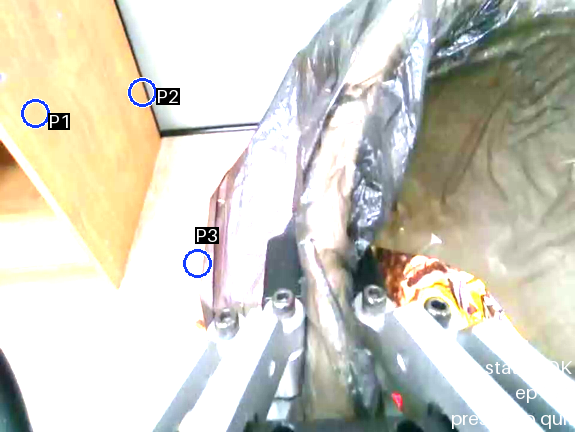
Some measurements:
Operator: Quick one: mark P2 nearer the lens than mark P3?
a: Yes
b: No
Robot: b
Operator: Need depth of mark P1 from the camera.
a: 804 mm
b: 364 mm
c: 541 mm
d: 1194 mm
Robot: b
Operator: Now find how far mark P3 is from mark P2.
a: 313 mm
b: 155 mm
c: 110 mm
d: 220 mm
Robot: a
